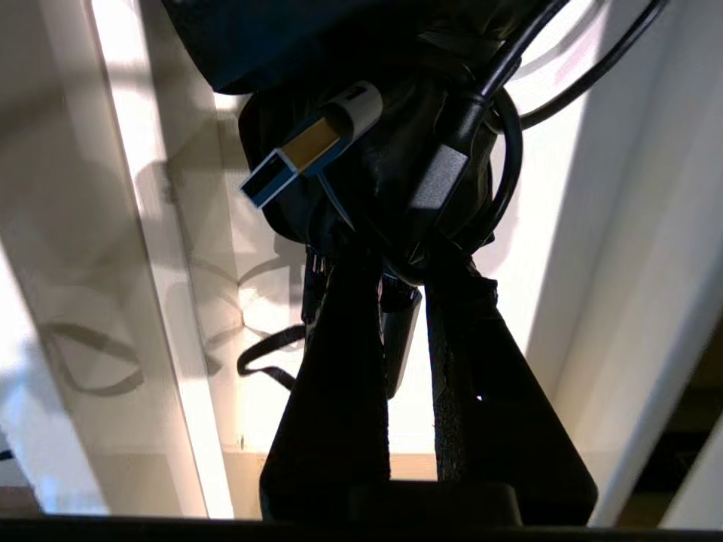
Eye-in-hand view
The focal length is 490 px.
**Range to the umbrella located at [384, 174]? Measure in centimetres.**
approximately 12.7 cm

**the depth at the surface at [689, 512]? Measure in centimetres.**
approximately 15.6 cm

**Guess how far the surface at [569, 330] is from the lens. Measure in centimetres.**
approximately 25.9 cm

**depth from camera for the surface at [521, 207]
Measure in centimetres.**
approximately 21.9 cm

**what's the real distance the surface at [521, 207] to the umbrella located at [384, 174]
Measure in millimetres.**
approximately 113 mm

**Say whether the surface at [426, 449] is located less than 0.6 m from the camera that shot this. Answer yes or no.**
yes

